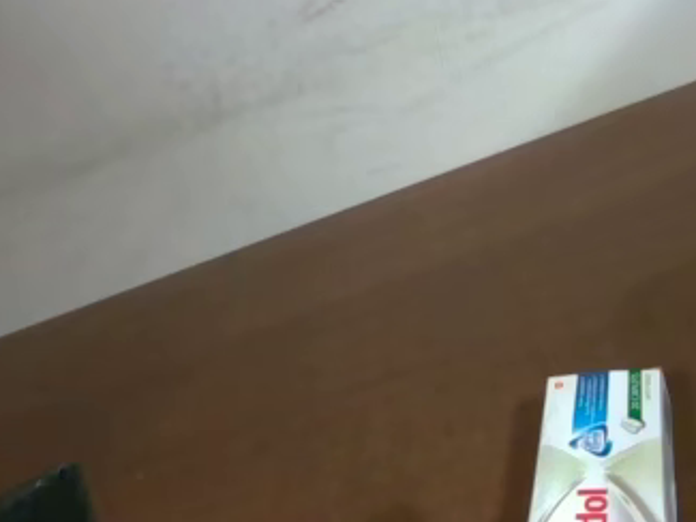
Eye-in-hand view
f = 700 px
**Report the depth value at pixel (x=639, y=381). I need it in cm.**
28.8 cm

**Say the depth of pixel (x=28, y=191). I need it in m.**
0.645 m

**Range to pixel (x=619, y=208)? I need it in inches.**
17.9 in

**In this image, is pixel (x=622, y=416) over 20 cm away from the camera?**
yep

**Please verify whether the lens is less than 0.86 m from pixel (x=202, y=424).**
yep

